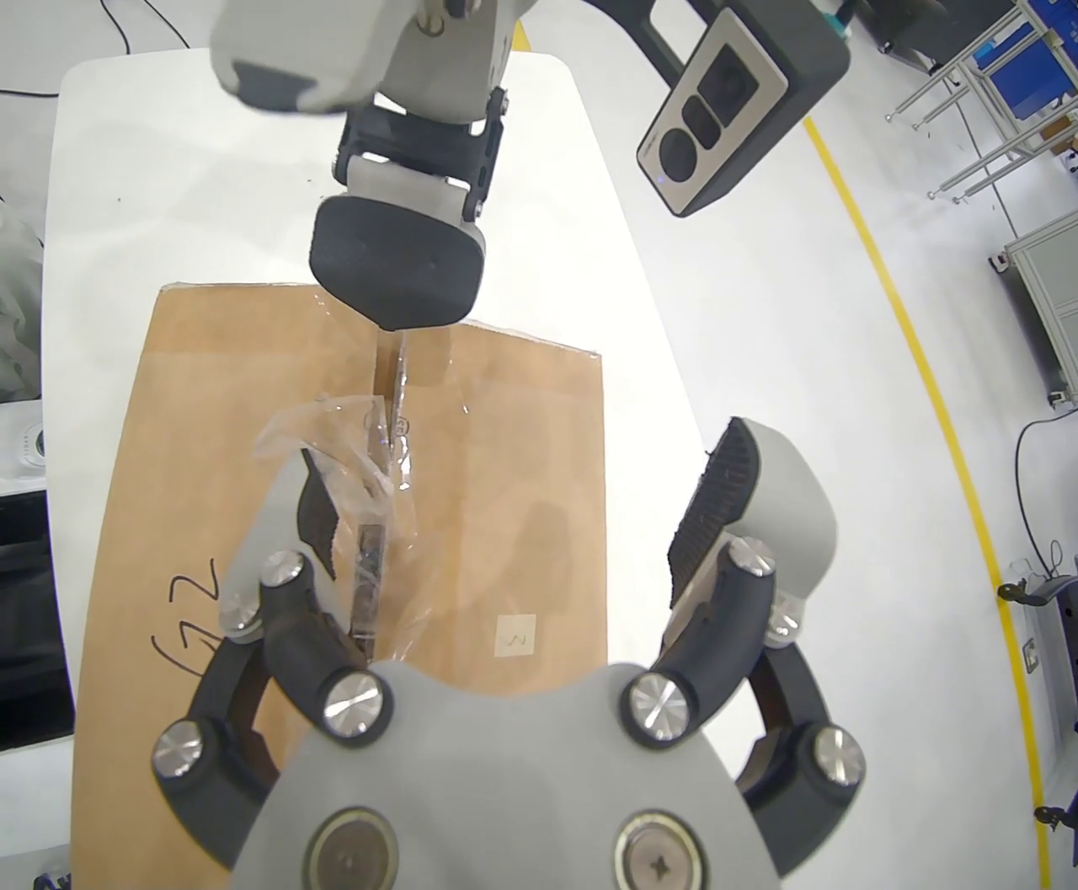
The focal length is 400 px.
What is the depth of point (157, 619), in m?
0.163
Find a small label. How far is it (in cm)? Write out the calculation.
Location: (514, 638)
Edges: (515, 614), (515, 656)
Size in pixels = 656 − 614 = 42 px
Real size ≈ 1.9 cm
Distance = focal length × real size / size in pixels = 400 × 1.9 / 42 = 18.1 cm
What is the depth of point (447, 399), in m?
0.209
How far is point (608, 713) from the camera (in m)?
0.057
